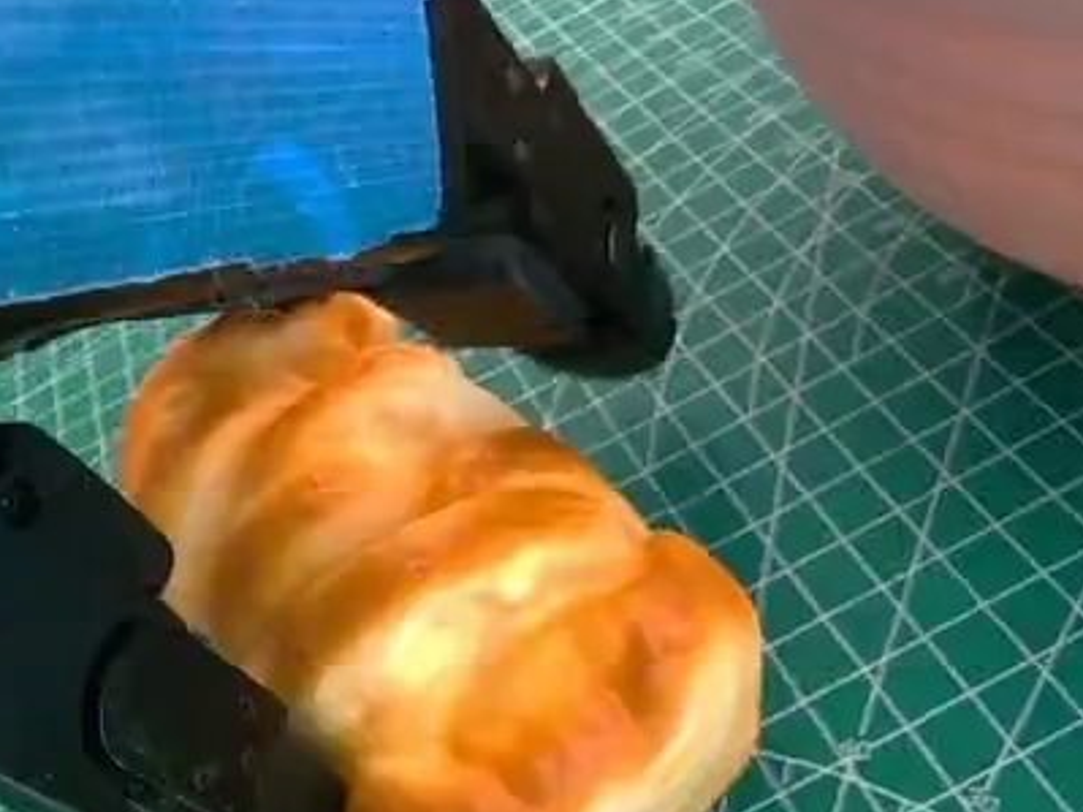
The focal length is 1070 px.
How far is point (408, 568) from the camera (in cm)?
13.4
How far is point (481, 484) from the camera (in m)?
0.144
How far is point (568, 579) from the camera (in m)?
0.132
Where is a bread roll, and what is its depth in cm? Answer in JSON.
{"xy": [522, 669], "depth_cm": 12.7}
